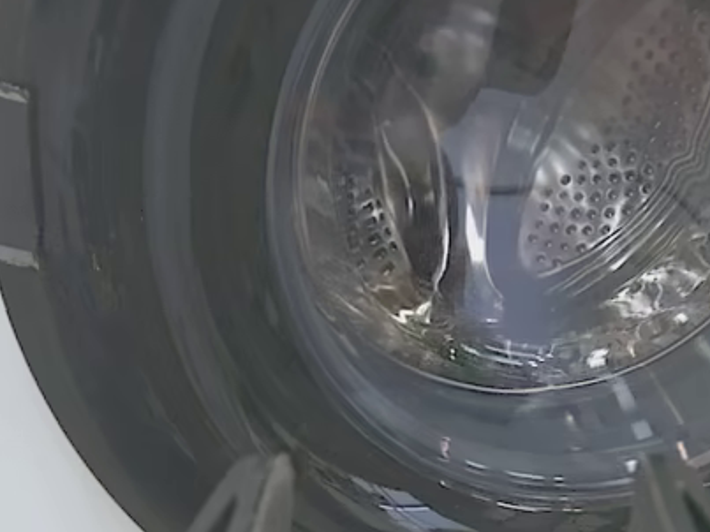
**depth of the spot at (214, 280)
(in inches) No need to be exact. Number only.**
13

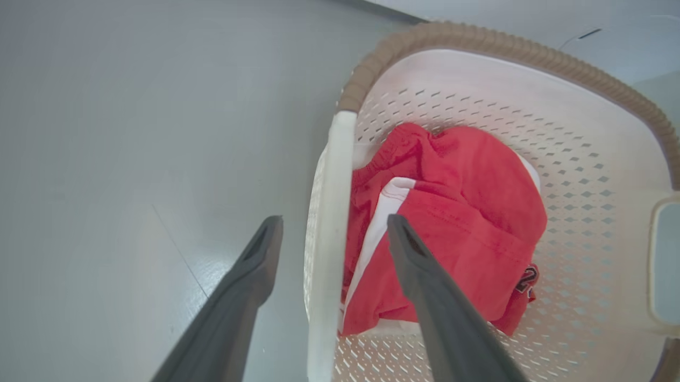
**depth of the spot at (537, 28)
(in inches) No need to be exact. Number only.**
9

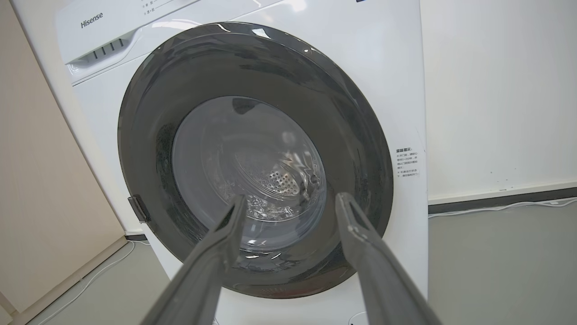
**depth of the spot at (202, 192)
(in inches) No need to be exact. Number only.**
17

